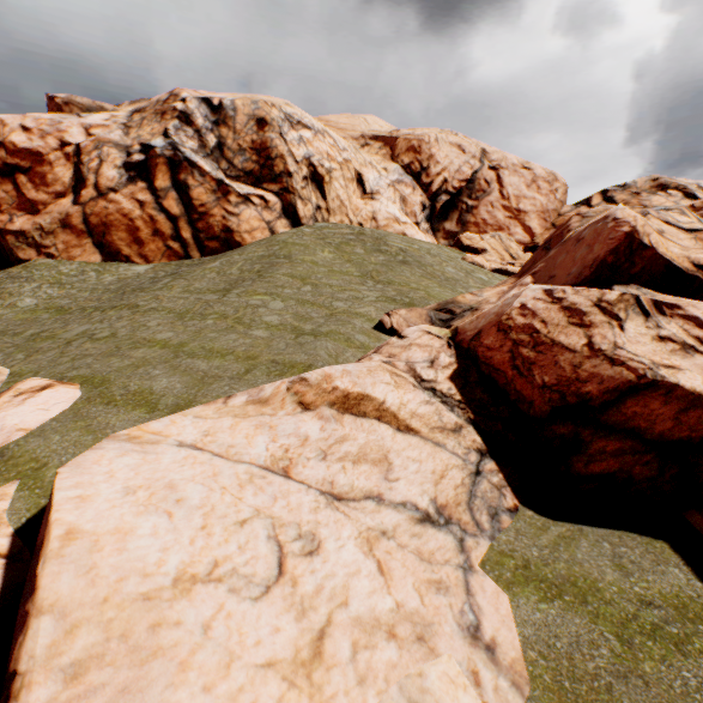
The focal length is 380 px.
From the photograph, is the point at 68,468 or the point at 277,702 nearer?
the point at 277,702

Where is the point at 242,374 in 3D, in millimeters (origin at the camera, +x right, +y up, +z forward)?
(-3312, -682, 11623)

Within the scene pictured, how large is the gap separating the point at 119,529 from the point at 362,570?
3697 millimetres

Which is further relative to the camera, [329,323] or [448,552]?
[329,323]

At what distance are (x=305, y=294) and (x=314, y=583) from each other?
15.3 meters

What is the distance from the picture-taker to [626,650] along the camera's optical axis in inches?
222

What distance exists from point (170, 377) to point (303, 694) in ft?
29.9

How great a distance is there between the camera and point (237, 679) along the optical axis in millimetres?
4303

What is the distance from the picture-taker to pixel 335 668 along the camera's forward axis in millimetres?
4886

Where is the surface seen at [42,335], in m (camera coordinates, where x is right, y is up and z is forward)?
(-13.81, 0.71, 17.01)

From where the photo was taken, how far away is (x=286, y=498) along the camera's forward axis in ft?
22.8

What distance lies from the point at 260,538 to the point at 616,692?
17.4 ft

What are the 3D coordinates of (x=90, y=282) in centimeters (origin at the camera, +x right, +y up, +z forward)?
(-1805, 482, 2629)

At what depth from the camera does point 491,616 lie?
6.15m

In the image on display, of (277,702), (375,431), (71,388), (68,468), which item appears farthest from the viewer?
(71,388)

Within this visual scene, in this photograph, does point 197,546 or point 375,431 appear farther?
point 375,431

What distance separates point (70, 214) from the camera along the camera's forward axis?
28417mm

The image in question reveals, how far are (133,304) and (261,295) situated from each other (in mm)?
6528

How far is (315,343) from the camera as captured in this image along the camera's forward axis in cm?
1365

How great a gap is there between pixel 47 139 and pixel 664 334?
131 feet

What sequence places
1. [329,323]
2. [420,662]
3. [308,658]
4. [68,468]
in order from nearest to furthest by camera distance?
[308,658], [420,662], [68,468], [329,323]

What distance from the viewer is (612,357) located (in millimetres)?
8588

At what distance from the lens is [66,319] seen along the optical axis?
19134 millimetres
